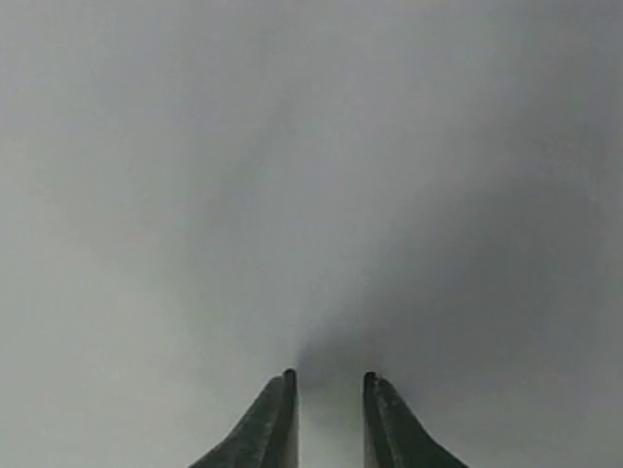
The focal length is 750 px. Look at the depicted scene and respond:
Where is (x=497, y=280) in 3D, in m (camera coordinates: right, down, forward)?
(0.035, 0.009, 0.139)

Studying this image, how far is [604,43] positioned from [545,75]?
0.011 meters

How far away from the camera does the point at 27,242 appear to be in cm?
16.9

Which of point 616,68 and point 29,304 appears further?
point 29,304

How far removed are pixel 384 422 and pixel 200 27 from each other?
0.081m

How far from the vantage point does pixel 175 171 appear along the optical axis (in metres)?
0.154

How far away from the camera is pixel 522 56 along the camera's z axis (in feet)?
0.423

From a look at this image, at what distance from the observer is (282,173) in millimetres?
147

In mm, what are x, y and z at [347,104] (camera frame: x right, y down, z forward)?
(7, -24, 140)

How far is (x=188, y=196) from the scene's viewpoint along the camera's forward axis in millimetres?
154

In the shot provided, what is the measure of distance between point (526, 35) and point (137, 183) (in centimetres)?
8.1

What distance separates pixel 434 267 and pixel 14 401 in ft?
0.354

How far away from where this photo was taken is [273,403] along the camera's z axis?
0.416 feet

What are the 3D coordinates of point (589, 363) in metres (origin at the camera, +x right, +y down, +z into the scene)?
(0.052, 0.024, 0.137)

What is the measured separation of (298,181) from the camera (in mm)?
146

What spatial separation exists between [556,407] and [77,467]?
113 millimetres

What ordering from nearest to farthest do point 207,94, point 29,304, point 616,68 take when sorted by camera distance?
1. point 616,68
2. point 207,94
3. point 29,304

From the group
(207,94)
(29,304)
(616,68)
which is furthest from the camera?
(29,304)

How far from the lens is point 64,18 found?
15.3cm

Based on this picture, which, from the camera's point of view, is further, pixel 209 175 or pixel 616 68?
pixel 209 175

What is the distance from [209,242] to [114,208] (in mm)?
22

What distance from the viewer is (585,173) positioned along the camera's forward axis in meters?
0.130
